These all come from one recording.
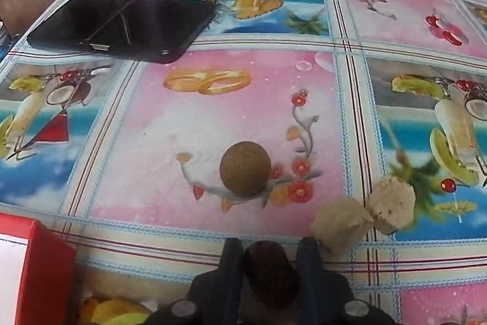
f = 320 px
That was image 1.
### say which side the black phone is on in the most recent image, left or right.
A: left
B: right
A

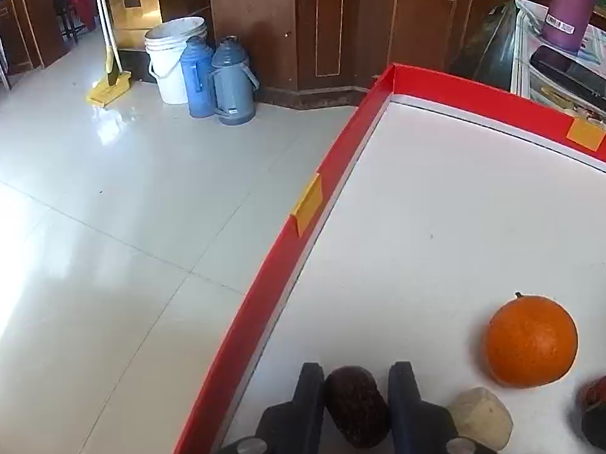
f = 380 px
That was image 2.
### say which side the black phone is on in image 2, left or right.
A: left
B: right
B

